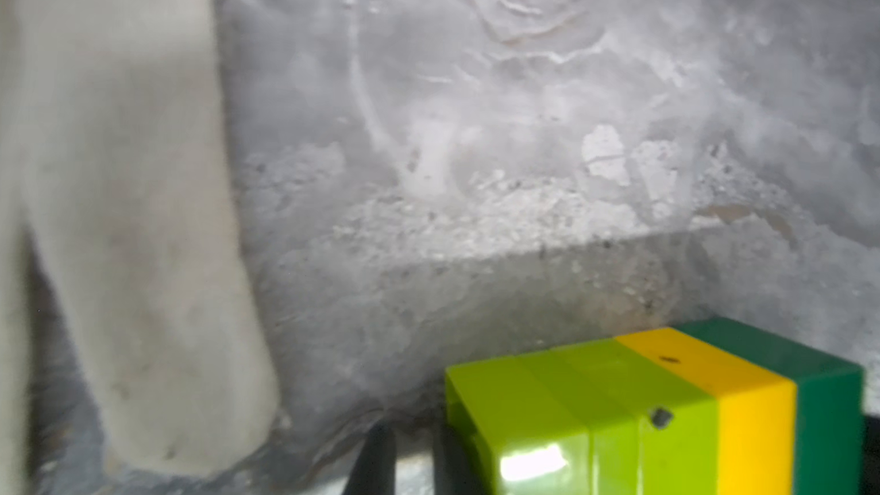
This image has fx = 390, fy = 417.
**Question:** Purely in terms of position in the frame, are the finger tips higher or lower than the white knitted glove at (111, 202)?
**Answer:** The finger tips are lower in the frame.

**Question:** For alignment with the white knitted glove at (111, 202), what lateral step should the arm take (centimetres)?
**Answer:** That's 5.3 cm left.

